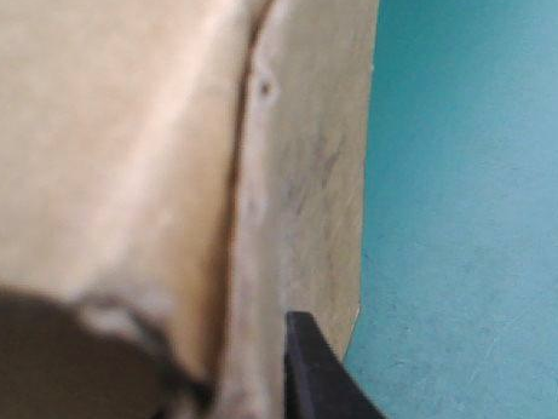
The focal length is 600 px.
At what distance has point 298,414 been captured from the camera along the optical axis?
0.084 m

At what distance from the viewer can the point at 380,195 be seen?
0.856ft

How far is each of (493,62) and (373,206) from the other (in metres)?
0.100

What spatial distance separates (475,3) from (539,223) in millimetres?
133

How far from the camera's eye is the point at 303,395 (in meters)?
0.088

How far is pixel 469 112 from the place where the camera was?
11.01 inches

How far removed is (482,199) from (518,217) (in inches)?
0.62

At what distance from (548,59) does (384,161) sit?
0.098 metres

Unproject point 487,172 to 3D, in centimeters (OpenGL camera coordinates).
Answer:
(9.0, 1.6, -26.2)

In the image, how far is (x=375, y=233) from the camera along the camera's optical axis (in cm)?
25.2

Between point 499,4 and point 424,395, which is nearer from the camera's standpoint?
point 424,395

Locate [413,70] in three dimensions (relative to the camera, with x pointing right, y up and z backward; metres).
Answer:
(0.066, 0.068, -0.296)

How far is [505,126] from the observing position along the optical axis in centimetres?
27.3

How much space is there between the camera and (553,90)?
0.922 feet

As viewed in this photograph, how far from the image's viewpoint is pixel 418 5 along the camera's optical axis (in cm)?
31.9

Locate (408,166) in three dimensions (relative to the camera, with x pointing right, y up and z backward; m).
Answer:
(0.057, 0.019, -0.268)

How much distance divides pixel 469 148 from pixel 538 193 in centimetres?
3.5

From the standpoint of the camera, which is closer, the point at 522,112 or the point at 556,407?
the point at 556,407

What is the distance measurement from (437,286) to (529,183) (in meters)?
0.063

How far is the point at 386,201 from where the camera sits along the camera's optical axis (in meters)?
0.259
